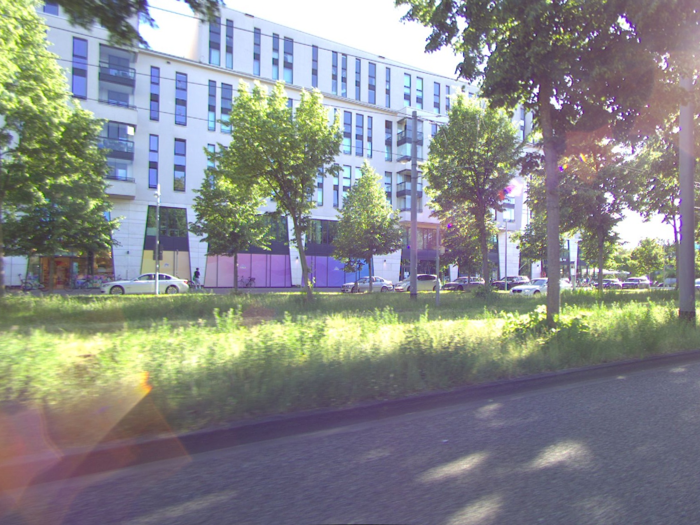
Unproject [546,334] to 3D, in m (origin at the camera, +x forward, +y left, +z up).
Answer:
(7.45, -3.46, -1.22)

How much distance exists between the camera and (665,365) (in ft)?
22.3

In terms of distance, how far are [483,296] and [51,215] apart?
22.5 m

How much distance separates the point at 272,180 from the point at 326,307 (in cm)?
582

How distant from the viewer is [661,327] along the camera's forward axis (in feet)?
28.1

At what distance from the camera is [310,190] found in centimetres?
1664

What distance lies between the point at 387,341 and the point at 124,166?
120 feet

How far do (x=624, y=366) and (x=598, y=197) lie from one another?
77.6ft

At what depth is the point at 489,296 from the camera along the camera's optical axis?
19.4m

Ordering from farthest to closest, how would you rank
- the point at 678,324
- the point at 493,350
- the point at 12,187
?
the point at 12,187 → the point at 678,324 → the point at 493,350

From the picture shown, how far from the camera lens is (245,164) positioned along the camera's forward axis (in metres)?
15.4

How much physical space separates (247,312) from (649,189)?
3125cm

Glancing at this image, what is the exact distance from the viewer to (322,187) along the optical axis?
45458 mm

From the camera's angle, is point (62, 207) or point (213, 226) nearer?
point (62, 207)

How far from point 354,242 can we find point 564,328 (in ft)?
88.8

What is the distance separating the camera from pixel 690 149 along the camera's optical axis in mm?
12093

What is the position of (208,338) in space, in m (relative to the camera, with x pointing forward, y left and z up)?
(6.15, 2.00, -1.03)

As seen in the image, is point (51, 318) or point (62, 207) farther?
point (62, 207)

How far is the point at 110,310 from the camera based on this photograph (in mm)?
13149

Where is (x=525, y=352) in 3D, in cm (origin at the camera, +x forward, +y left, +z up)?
(637, -264, -130)

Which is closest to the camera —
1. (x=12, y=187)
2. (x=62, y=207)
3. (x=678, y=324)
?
(x=678, y=324)

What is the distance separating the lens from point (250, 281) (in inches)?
1639

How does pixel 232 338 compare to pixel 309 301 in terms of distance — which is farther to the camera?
pixel 309 301
